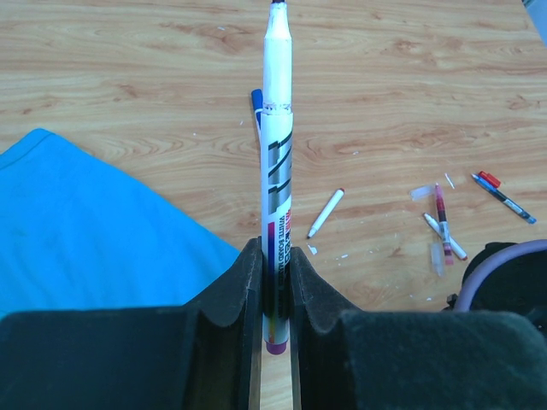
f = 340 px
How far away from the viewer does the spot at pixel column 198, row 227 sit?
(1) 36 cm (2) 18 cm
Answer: (1)
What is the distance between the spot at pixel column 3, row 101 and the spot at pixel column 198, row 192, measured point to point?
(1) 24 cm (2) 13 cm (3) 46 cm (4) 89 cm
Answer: (1)
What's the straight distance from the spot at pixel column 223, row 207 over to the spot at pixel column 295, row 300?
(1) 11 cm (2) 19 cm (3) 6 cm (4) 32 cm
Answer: (4)
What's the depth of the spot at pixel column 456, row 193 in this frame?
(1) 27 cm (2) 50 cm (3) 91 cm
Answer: (2)
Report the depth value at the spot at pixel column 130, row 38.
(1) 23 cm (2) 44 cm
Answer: (2)
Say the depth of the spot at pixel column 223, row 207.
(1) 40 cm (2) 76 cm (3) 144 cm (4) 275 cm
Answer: (1)
